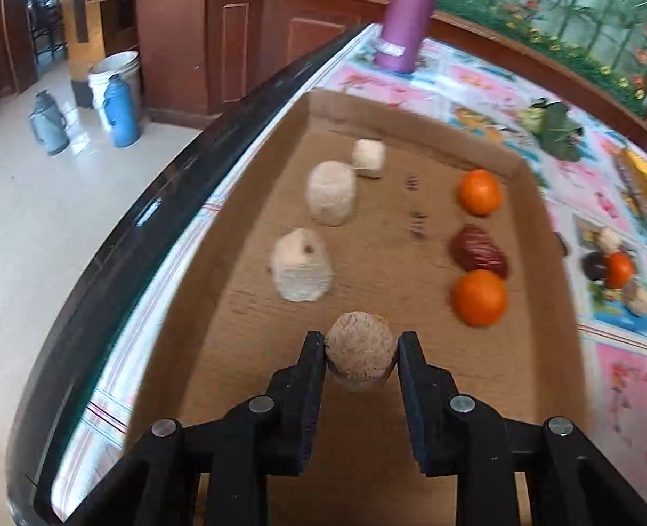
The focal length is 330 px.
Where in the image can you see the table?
(636, 392)

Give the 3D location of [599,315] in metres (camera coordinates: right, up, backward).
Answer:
(0.228, -0.046, -0.200)

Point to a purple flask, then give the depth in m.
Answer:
(414, 0), 0.306 m

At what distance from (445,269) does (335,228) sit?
3.00 inches

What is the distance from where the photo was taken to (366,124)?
0.265 metres

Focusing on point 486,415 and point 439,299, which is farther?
point 439,299

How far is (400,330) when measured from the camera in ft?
0.571

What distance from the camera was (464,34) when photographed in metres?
0.924

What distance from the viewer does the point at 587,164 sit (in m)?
0.348

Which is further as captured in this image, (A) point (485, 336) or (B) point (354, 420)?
(A) point (485, 336)

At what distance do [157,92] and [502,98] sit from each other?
62.33 inches

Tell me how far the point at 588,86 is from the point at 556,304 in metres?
1.366

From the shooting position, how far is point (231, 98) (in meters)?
1.387

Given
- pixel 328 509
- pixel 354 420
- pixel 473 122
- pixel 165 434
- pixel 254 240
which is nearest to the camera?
pixel 165 434

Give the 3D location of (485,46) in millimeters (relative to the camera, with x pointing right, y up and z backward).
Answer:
(591, 826, -930)

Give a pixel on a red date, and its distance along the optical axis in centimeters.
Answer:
(478, 250), 18.7 centimeters

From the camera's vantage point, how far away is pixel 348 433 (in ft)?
0.463

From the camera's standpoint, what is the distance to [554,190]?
28.7 centimetres

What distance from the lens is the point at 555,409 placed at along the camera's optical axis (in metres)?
0.138

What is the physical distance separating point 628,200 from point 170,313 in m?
0.562

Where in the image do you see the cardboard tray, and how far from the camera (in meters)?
(257, 376), 0.153 meters
